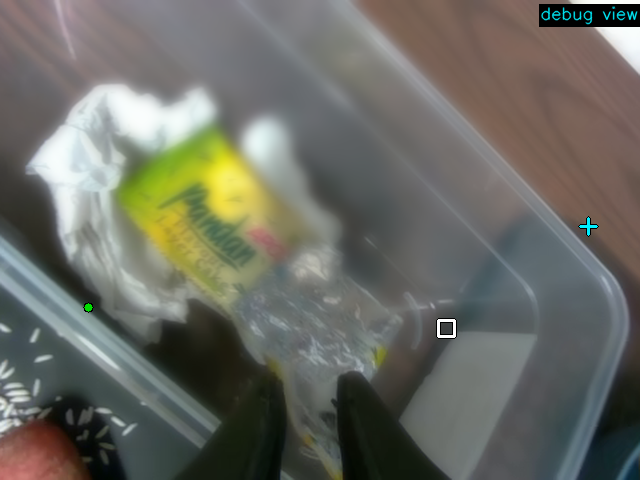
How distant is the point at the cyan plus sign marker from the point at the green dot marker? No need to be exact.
322 mm
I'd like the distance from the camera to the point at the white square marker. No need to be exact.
237 mm
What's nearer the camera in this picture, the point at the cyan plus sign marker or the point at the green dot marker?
the point at the green dot marker
